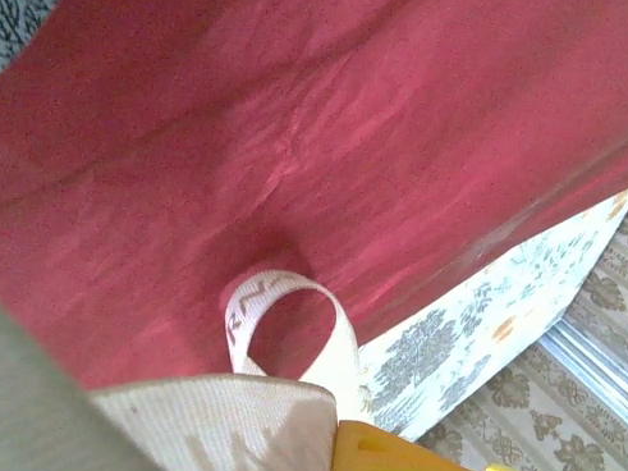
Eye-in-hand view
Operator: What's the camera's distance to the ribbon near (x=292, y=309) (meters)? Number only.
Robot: 0.160
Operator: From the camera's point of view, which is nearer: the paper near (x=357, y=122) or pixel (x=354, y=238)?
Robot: paper near (x=357, y=122)
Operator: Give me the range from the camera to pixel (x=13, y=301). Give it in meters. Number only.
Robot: 0.107
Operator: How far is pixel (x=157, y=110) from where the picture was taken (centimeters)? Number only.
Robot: 9.8
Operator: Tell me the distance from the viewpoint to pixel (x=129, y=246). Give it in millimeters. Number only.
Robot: 115
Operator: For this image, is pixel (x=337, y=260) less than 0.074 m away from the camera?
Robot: no
